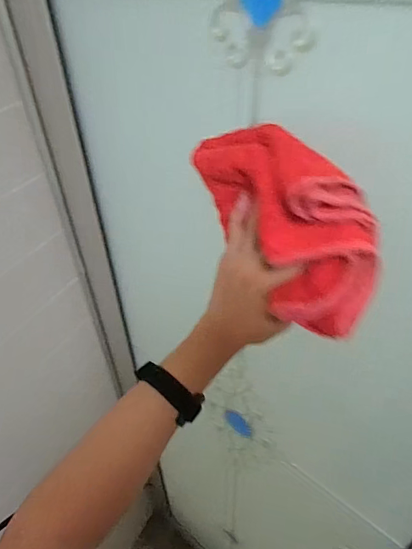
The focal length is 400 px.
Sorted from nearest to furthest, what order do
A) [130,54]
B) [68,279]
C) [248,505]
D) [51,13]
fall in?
1. [51,13]
2. [130,54]
3. [68,279]
4. [248,505]

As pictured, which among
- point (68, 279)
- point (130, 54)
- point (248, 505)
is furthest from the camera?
point (248, 505)

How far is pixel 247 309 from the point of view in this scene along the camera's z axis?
0.393m

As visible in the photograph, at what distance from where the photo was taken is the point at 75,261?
73.8cm

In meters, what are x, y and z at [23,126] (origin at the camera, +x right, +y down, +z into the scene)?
(-0.257, -0.202, 0.590)

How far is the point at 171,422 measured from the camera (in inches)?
14.39

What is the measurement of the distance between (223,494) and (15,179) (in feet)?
3.867

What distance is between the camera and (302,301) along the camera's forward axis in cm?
32.9

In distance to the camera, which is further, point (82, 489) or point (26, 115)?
point (26, 115)

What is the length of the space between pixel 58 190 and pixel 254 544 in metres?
1.200

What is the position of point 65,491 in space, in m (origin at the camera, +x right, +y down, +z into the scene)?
(-0.115, 0.179, 0.307)

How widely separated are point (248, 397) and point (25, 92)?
0.528 metres

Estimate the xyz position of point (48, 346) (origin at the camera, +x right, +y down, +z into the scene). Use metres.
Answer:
(-0.292, 0.136, 0.724)

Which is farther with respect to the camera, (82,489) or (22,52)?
(22,52)

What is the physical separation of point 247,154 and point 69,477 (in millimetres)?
302

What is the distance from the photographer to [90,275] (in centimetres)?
77.3

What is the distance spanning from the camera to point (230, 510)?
1.272 meters

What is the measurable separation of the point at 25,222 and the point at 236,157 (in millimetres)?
415

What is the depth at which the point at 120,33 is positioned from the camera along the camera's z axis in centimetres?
52.1

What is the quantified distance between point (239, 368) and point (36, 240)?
15.01 inches

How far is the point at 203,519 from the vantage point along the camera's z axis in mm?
1311

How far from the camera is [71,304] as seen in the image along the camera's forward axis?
75.4 centimetres

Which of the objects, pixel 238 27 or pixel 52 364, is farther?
pixel 52 364
